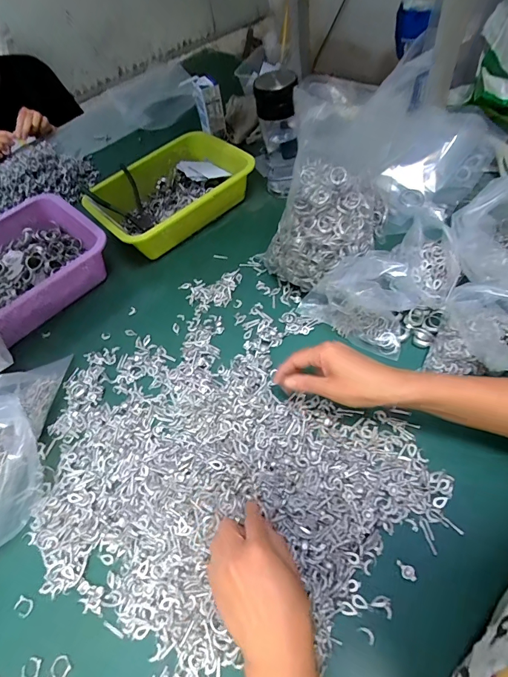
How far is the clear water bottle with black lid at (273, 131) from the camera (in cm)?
66.1
